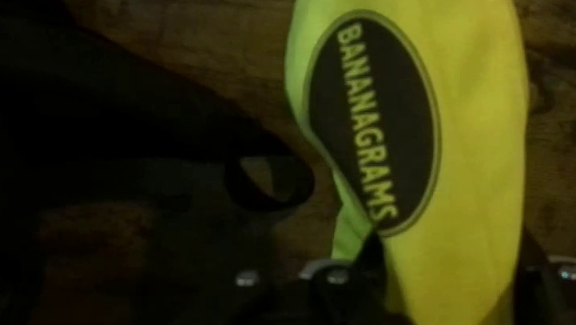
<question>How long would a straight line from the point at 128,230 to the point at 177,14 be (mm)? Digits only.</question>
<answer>118</answer>
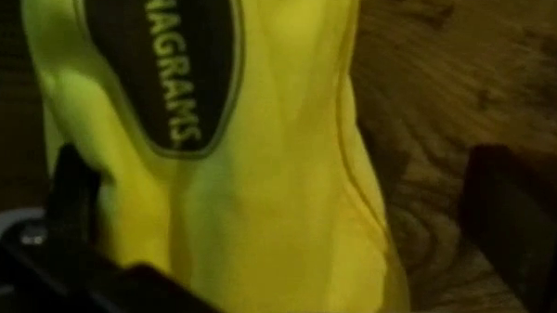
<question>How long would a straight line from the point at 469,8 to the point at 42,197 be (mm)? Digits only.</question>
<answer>131</answer>
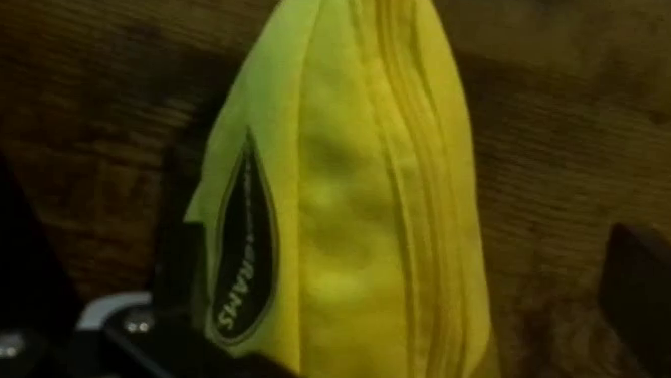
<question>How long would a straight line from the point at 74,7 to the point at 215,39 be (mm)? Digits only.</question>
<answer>40</answer>
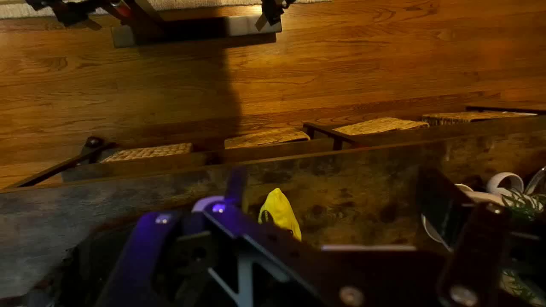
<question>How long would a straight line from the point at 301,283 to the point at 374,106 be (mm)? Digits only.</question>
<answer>1604</answer>
